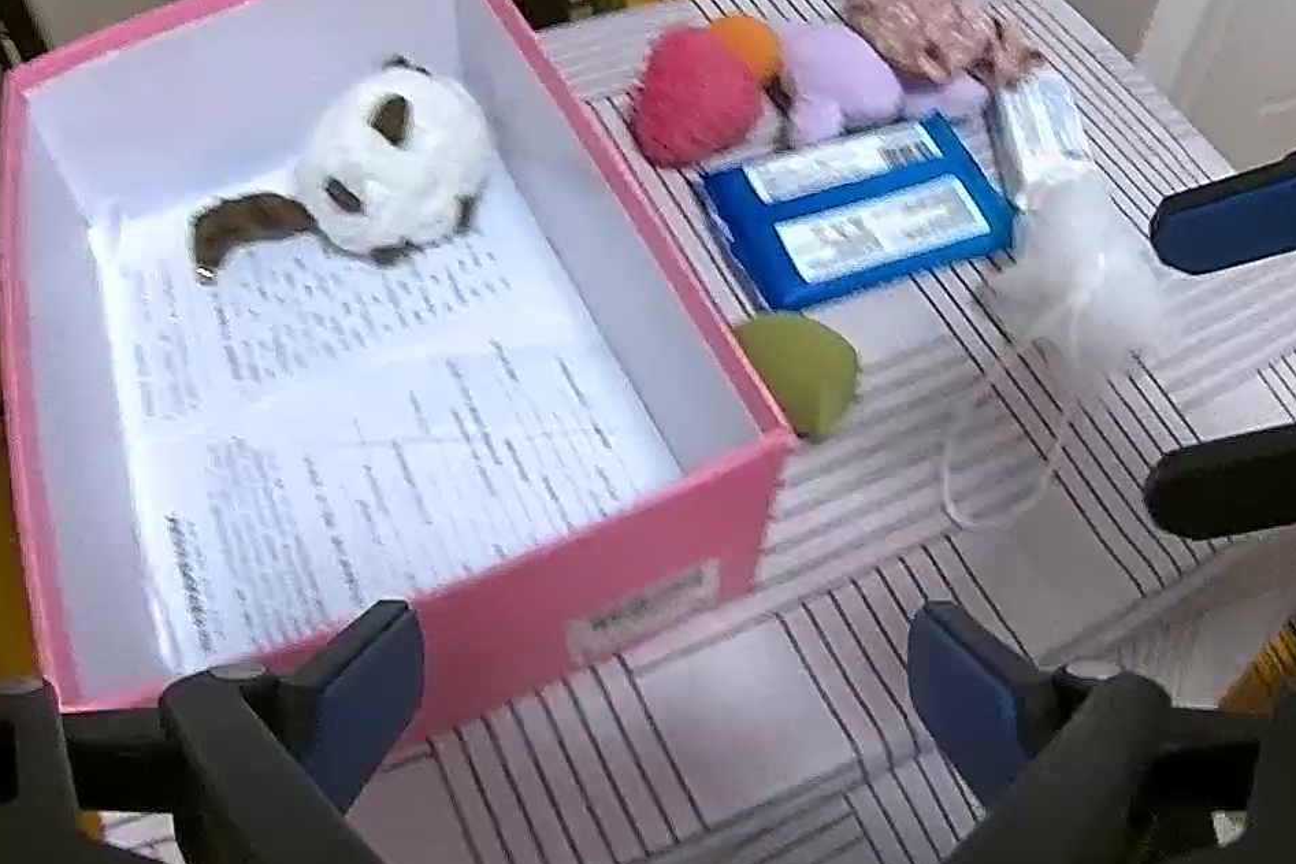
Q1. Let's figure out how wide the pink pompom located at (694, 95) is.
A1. About 5.9 cm.

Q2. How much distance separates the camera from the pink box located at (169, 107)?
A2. About 40.3 cm.

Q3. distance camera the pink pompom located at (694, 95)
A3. About 44.7 cm.

